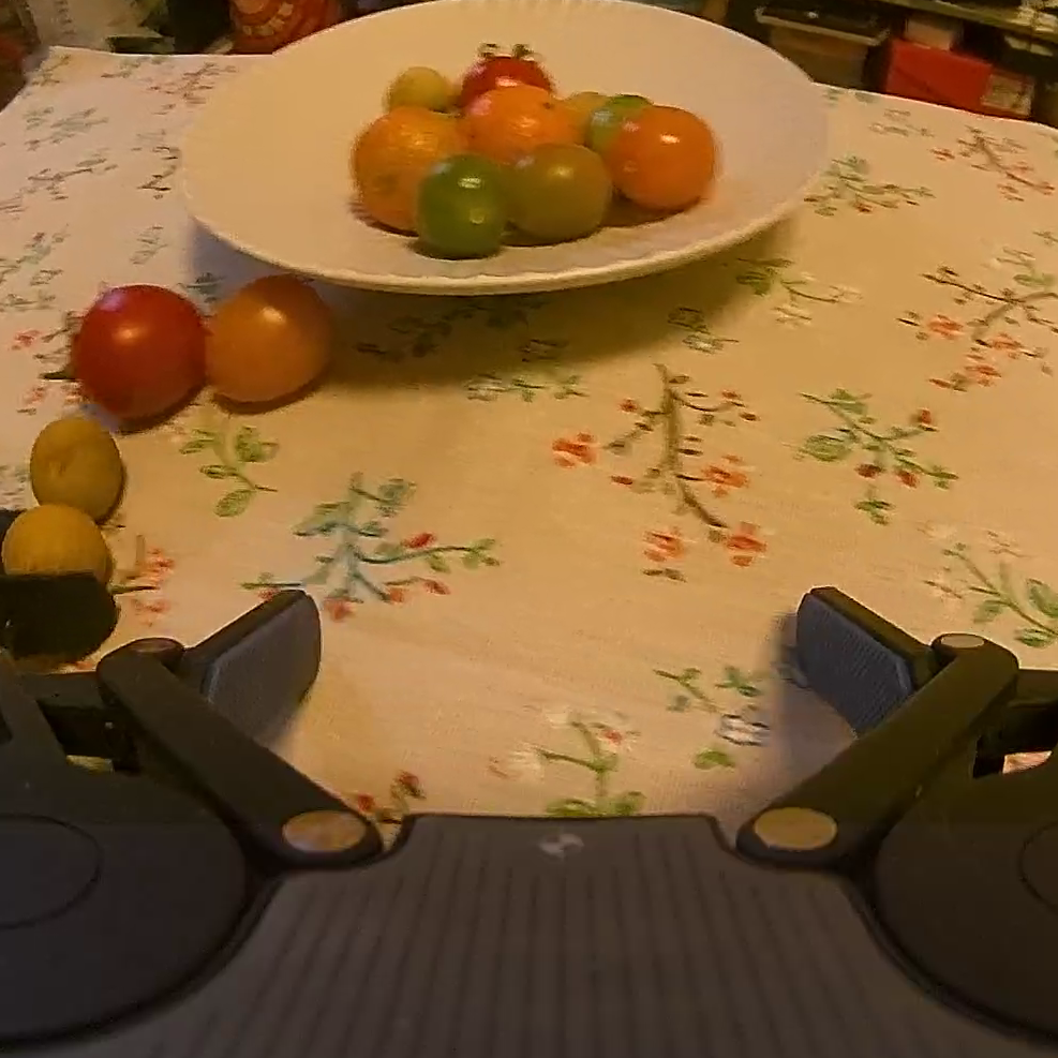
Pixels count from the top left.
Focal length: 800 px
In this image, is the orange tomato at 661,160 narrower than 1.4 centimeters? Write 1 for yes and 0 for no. 0
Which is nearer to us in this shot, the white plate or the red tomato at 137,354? The red tomato sits closer.
